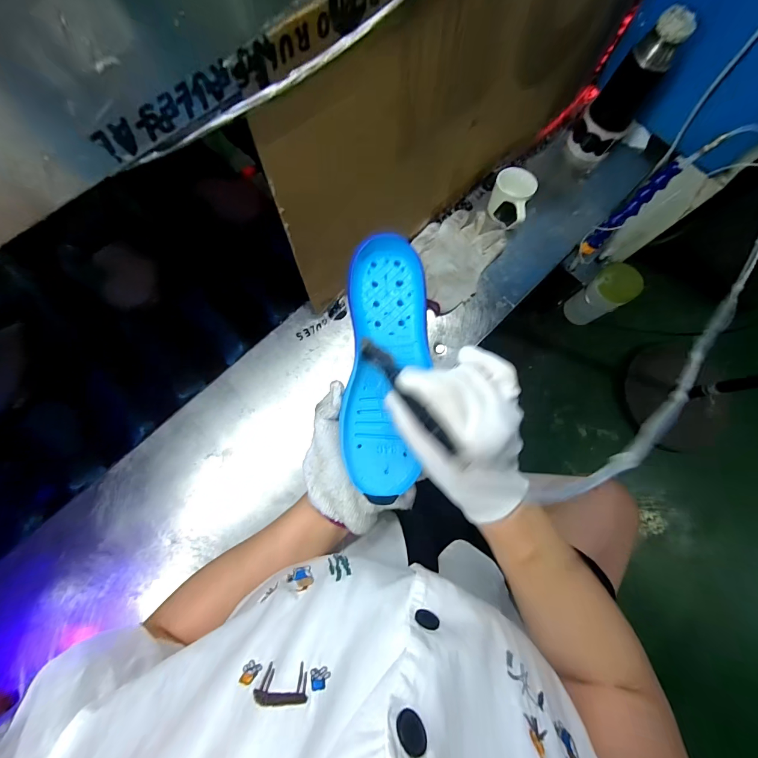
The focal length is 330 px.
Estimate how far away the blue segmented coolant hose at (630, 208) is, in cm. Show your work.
Endpoints: (579, 255), (680, 161)
True size ≈ 20.9 cm
Size in the image = √((680 − 579)² + (255 − 161)²) = 138 px
Depth = focal length × true size ÷ size in the image = 330 × 20.9 ÷ 138 = 50.0 cm
